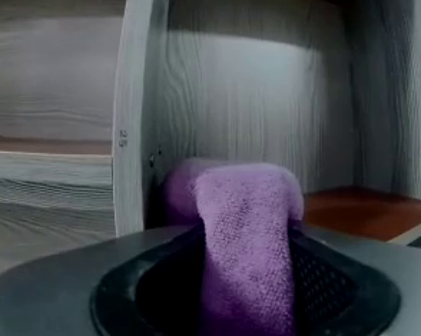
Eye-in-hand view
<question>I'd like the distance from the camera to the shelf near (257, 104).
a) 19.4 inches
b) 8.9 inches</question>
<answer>b</answer>
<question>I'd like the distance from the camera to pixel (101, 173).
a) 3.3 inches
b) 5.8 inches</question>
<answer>a</answer>
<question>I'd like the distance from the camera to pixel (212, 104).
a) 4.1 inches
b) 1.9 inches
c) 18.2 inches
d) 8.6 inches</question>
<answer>d</answer>
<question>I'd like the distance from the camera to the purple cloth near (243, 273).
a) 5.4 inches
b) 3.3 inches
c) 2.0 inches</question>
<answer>b</answer>
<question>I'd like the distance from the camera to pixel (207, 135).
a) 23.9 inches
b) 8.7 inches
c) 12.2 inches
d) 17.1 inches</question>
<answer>b</answer>
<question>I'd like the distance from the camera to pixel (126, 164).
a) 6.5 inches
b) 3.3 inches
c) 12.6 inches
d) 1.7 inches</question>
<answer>b</answer>
